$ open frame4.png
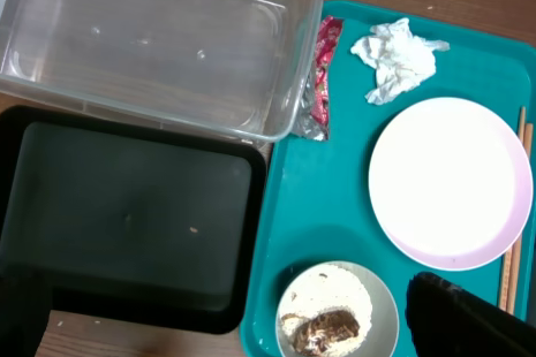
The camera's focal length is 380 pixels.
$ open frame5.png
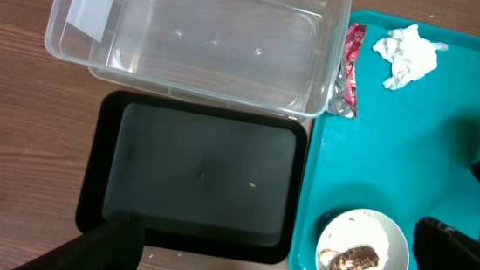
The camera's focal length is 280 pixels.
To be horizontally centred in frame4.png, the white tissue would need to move left.
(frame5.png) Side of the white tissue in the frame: right.
